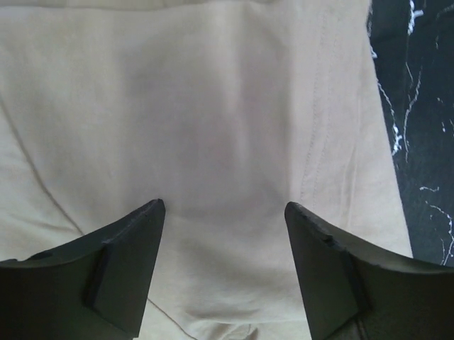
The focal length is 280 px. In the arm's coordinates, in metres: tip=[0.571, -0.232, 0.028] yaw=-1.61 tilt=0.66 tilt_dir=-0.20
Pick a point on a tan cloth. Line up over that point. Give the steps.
Tan cloth: at (229, 110)
Going straight down, the gripper lands at: (222, 202)
Error right in the image ≈ 0.003 m
Error up in the image ≈ 0.052 m
Image right, in the arm's axes = (cos(yaw), sin(yaw)) = (cos(-1.61), sin(-1.61)) = (-0.039, -0.999)
Image up, in the arm's axes = (-sin(yaw), cos(yaw)) = (0.999, -0.039)
Move = error right · image right + error up · image up = 0.003 · (-0.039, -0.999) + 0.052 · (0.999, -0.039) = (0.052, -0.005) m
Goal = tip + move = (0.571, -0.232) + (0.052, -0.005) = (0.623, -0.237) m
Length of the move = √(0.052² + (-0.005)²) = 0.052 m
Lined up to begin with (within 0.02 m)? 0.052 ≥ 0.02, so no
